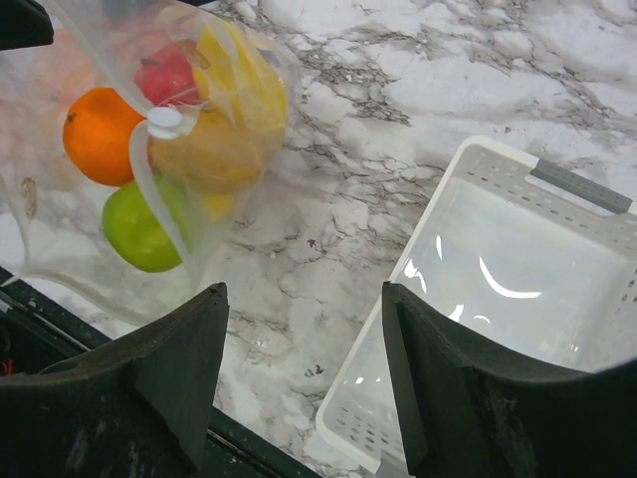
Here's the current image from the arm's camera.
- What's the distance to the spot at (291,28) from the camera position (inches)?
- About 18.5 inches
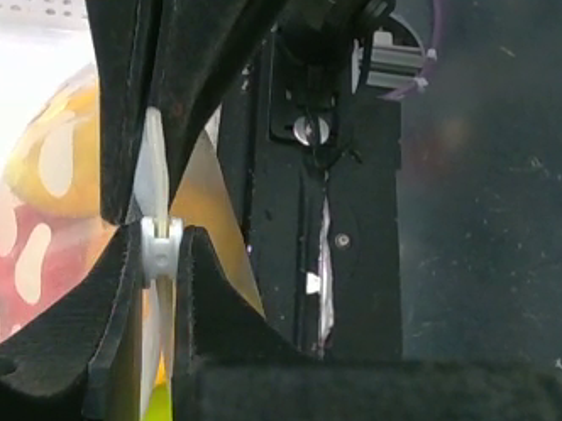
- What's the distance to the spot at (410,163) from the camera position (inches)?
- About 22.9 inches
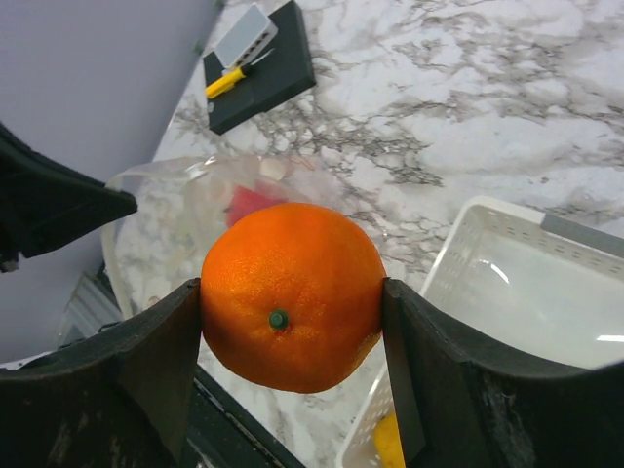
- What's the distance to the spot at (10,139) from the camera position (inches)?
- About 10.1 inches
